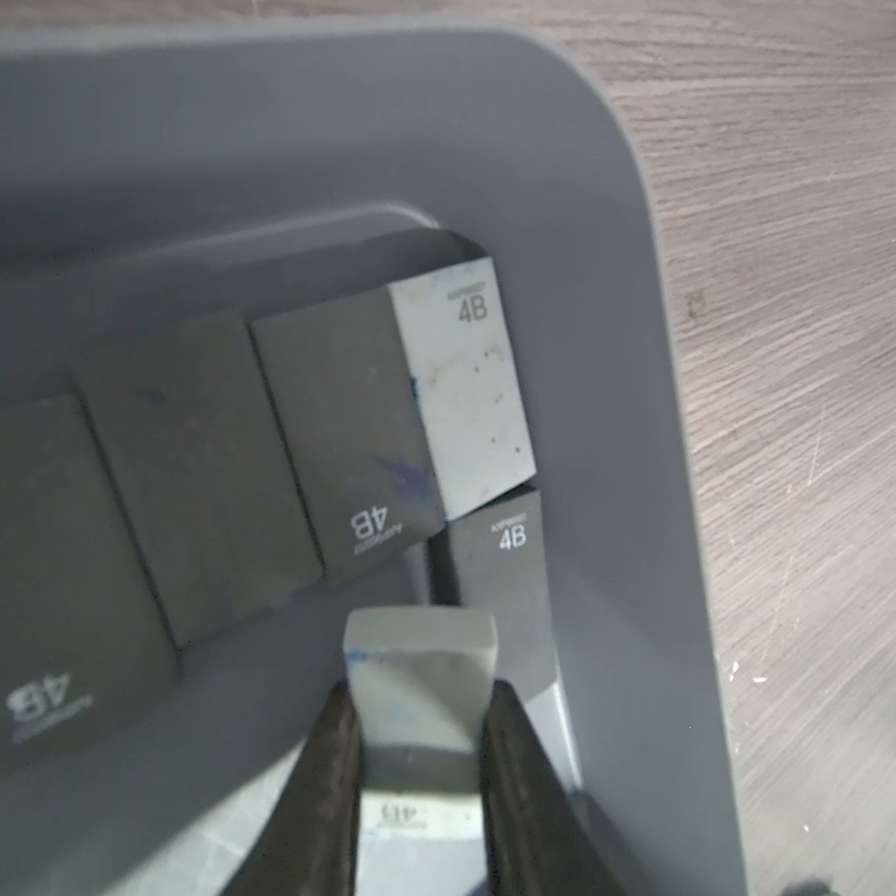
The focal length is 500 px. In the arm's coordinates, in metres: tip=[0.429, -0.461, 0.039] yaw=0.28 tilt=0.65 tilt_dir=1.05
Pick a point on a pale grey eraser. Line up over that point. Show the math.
Pale grey eraser: pixel (419, 652)
Where the gripper would land: (412, 714)
Gap right in the picture ~ -0.009 m
Gap up in the picture ~ 0.020 m
Picture right, in the arm's axes = (cos(yaw), sin(yaw)) = (cos(0.28), sin(0.28)) = (0.961, 0.276)
Picture up, in the arm's axes = (-sin(yaw), cos(yaw)) = (-0.276, 0.961)
Move = gap right * picture right + gap up * picture up = -0.009 * (0.961, 0.276) + 0.020 * (-0.276, 0.961) = (-0.014, 0.017) m
Goal = tip + move = (0.429, -0.461) + (-0.014, 0.017) = (0.415, -0.444) m
Distance to move = sqrt((-0.014)**2 + 0.017**2) = 0.022 m
Lined up already (within 0.02 m)? 0.022 >= 0.02, so no
